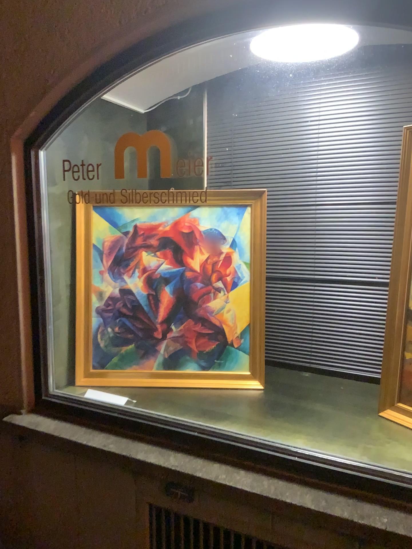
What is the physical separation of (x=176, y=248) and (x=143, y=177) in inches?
14.7

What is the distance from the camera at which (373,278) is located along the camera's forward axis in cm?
132

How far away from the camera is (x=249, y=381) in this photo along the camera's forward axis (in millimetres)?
1896

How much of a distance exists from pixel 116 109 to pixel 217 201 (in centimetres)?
101

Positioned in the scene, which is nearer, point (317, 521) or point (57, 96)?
point (317, 521)

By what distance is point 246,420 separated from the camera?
1.75m

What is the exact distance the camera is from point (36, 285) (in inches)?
73.9

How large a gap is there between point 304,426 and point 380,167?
3.19 feet

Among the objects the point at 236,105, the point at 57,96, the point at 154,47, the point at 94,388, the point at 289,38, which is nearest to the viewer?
the point at 154,47

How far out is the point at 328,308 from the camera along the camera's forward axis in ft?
4.62

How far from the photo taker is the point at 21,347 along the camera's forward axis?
6.31 ft

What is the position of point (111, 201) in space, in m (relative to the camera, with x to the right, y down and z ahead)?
(-0.41, -0.29, 2.01)

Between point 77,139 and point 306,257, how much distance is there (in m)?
1.31

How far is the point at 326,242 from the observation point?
4.52 ft

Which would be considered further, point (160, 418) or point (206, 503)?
point (160, 418)

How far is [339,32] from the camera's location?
179cm

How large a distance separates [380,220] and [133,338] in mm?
1293

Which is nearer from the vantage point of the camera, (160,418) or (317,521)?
(317,521)

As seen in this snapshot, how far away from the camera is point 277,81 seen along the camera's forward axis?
2082mm

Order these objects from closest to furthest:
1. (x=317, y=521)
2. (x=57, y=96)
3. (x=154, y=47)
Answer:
1. (x=317, y=521)
2. (x=154, y=47)
3. (x=57, y=96)

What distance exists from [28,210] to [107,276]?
49 centimetres

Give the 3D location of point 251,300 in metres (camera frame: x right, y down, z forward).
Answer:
(0.16, 0.11, 1.59)

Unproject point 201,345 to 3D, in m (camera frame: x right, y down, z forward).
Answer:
(-0.02, 0.36, 2.14)
